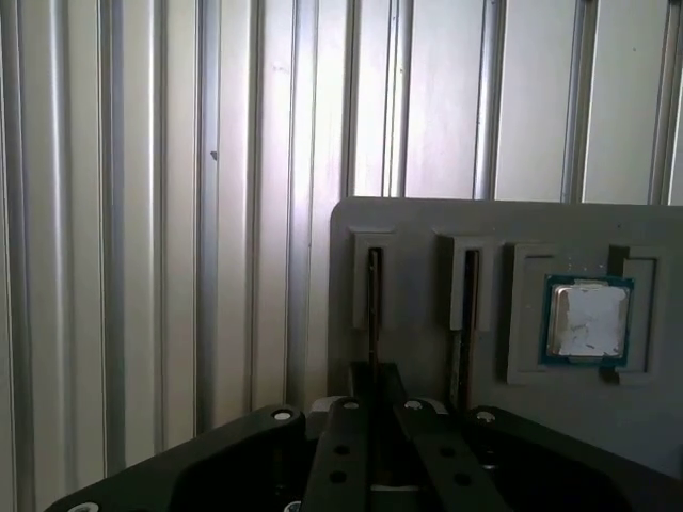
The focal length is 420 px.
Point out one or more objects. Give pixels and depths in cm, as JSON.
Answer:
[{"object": "processor chip", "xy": [586, 321], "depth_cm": 16.6}, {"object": "grey tray", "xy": [427, 224], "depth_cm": 17.1}, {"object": "ram", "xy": [374, 309], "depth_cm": 16.4}]

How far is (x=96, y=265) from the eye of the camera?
0.179 metres

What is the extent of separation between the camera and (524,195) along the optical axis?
180 millimetres

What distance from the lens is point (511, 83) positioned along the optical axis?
0.579 feet

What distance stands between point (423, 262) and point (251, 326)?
0.257 ft

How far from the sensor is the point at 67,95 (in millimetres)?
172

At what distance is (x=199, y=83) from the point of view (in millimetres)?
174

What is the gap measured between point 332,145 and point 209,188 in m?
0.055

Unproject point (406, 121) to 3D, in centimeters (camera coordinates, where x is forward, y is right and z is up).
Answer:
(17.7, 2.7, 5.9)

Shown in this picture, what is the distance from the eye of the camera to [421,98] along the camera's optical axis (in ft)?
0.578

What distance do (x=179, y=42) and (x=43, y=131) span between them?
6.8 centimetres

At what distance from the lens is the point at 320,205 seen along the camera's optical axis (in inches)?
7.05

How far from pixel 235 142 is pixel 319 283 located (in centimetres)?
6.9

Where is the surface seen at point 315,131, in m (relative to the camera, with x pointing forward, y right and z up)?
(0.176, -0.011, 0.054)

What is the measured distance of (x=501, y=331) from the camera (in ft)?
0.571
